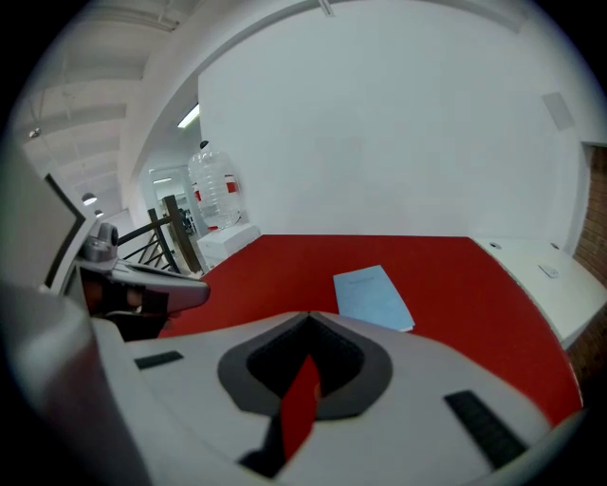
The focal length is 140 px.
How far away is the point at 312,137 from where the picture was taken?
0.587m

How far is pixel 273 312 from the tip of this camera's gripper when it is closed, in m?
0.287

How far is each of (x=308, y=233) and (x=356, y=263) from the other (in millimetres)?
376

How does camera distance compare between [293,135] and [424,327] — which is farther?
[293,135]

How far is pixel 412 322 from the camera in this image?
0.784ft

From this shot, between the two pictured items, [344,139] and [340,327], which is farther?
[344,139]

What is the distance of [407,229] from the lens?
602 millimetres

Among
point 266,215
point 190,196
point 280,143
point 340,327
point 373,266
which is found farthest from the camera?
point 190,196

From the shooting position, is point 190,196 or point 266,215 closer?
point 266,215

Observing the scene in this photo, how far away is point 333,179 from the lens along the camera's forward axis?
0.641 metres

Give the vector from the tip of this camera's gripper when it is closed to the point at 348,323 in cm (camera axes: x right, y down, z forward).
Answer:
(3.4, -0.1, -2.4)

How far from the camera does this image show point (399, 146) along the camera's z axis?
47.6 centimetres

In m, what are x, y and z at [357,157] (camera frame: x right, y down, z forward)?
(0.225, -0.372, 0.561)

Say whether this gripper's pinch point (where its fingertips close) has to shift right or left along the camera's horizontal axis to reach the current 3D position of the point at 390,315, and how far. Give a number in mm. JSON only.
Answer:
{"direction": "right", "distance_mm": 193}

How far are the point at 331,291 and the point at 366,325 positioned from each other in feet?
1.061

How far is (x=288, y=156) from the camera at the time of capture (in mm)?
664

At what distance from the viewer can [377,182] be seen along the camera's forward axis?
0.575m

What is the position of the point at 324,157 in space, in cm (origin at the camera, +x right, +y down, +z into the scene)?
(8.7, -39.2, 60.9)

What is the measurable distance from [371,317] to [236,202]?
0.876 metres

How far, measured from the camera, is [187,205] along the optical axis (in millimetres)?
4104

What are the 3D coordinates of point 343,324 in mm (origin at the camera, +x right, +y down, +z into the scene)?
(24, 52, 82)

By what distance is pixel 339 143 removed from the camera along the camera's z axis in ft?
1.846

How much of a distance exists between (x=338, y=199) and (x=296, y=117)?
0.460m

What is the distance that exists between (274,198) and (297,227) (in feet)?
0.691

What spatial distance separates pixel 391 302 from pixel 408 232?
460 mm

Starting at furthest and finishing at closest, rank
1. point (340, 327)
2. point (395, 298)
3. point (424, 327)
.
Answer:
point (395, 298) → point (424, 327) → point (340, 327)

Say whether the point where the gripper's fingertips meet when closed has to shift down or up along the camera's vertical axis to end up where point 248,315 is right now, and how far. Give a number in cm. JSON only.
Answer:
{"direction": "down", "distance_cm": 14.8}
